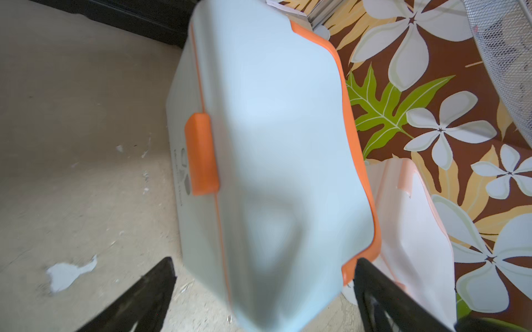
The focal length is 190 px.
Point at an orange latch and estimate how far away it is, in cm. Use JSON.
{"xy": [198, 133], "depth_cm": 10.9}
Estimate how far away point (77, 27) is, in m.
0.195
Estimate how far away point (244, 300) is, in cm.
10.3
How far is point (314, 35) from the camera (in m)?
0.173
